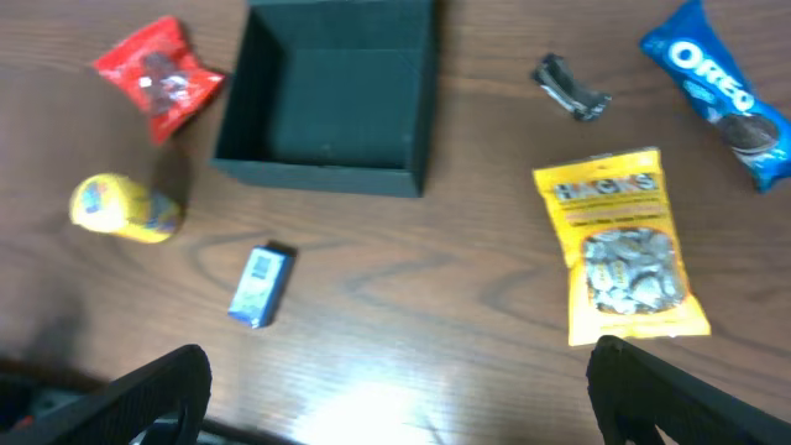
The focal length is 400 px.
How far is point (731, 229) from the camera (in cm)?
36.1
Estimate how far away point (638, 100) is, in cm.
40.3
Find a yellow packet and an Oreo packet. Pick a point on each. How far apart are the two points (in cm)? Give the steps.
Yellow packet: at (633, 300), depth ≈ 33.8 cm
Oreo packet: at (682, 45), depth ≈ 37.1 cm
Gap in the image plane ≈ 24.2 cm
Depth gap = 37.1 − 33.8 = 3.3 cm
Straight-line distance = √(gap in the image plane² + depth gap²) = √(24.2² + 3.3²) = 24.4 cm
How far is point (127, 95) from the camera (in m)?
0.523
